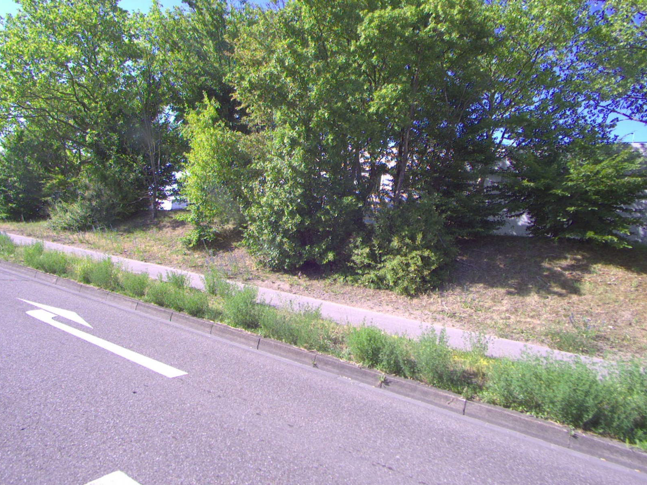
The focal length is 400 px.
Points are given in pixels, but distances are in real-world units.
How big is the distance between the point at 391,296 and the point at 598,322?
176 inches

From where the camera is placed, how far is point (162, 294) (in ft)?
24.4

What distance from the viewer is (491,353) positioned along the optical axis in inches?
264

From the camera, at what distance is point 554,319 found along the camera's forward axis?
29.0 feet

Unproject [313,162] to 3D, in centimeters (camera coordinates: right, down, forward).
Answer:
(-29, -205, 1065)

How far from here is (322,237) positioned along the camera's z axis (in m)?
12.2

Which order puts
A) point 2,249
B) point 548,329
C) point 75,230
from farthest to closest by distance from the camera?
1. point 75,230
2. point 2,249
3. point 548,329

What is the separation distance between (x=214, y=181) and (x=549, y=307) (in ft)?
40.6

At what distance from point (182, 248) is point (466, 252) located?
10.3 metres

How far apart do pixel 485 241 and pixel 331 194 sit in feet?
18.0

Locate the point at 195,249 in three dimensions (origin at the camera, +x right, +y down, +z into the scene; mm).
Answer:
(-4931, 286, 15280)

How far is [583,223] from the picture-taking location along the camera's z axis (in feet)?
37.3

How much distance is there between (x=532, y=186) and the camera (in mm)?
10439

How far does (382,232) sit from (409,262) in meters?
1.21

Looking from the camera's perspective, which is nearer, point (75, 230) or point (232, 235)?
point (232, 235)

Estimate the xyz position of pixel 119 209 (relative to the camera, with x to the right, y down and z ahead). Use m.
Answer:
(-10.09, -1.55, 19.57)

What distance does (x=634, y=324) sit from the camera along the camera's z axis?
8.42m

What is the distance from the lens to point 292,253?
11659 millimetres

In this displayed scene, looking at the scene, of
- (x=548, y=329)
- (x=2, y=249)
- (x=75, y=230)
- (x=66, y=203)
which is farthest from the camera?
(x=66, y=203)

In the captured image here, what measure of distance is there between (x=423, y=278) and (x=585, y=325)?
383 cm

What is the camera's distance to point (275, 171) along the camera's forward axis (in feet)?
37.7

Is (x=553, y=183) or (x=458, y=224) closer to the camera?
(x=553, y=183)

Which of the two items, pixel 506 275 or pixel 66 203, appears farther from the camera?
pixel 66 203
